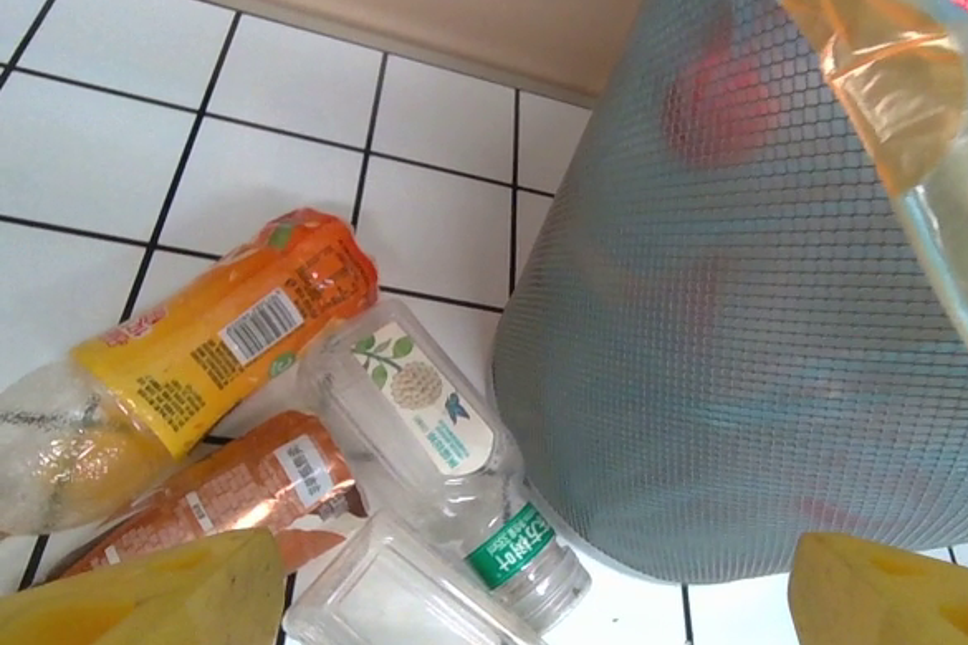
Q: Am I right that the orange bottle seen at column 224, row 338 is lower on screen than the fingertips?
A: no
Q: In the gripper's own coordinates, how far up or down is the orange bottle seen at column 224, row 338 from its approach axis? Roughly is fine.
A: down 54 millimetres
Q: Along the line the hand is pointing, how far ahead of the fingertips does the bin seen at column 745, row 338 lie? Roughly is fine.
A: about 83 millimetres
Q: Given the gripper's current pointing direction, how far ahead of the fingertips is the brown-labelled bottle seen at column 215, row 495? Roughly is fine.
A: about 117 millimetres
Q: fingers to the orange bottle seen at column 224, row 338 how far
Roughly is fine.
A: about 221 millimetres
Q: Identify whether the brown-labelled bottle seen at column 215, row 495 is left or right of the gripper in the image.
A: left
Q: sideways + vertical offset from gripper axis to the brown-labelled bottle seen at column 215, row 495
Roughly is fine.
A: left 117 millimetres, down 91 millimetres
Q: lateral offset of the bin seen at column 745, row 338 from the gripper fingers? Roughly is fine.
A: right 55 millimetres
